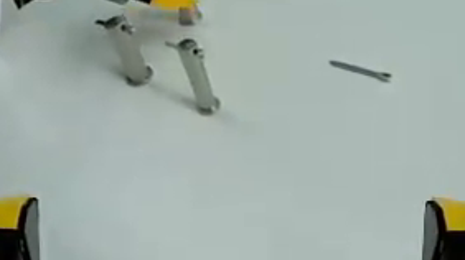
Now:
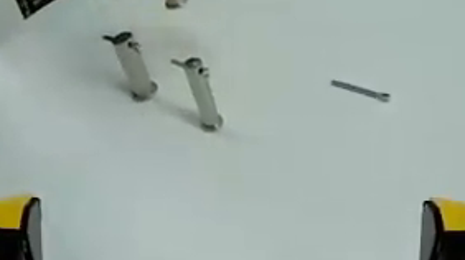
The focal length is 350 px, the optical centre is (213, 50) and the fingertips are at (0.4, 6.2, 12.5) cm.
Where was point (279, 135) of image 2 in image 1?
[277, 118]
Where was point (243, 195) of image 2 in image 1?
[241, 180]
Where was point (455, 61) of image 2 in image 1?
[455, 42]
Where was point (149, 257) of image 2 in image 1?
[147, 246]
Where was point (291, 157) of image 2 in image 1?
[289, 140]
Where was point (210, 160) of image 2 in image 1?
[207, 146]
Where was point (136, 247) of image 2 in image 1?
[133, 236]
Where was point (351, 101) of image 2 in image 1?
[350, 81]
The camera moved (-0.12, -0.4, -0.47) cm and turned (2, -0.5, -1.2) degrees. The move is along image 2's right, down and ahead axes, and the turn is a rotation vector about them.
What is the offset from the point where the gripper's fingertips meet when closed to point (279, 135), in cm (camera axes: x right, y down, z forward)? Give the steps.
In image 1: (277, 118)
Lens distortion: small
Corrected for the turn = (277, 118) rotated by (-2, 0.5, 1.2) degrees = (279, 132)
Parallax in y = 132 - 135 = -3 px, too small to triangulate
Depth by eye ~ 25.6 cm
Right of the camera ~ 5.0 cm
Down from the camera ~ 6.5 cm
From the fingertips = (right, down, depth) - fingertips = (5.0, 6.5, 25.6) - (0.4, 6.2, 12.5) = (4.6, 0.3, 13.1) cm
If I closed now, would that point be between the fingertips? no
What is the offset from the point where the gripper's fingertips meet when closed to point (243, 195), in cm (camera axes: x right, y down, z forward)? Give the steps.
In image 1: (241, 180)
Lens distortion: too large to triangulate
Depth by eye ~ 21.9 cm
Right of the camera ~ 2.0 cm
Down from the camera ~ 9.7 cm
From the fingertips = (right, down, depth) - fingertips = (2.0, 9.7, 21.9) - (0.4, 6.2, 12.5) = (1.6, 3.5, 9.4) cm
If I closed now, would that point be between the fingertips? no
